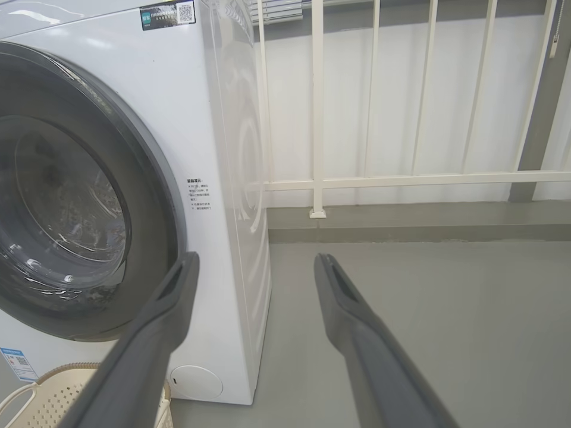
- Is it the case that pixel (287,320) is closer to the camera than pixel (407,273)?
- Yes.
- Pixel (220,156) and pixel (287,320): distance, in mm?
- About 590mm.
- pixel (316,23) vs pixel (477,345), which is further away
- Pixel (316,23) is the farther one.
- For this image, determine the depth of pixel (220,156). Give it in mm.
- It's about 394mm away.
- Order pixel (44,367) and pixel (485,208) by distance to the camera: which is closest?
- Pixel (44,367) is nearer the lens.
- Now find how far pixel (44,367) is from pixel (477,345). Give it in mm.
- I'd say 1024mm.
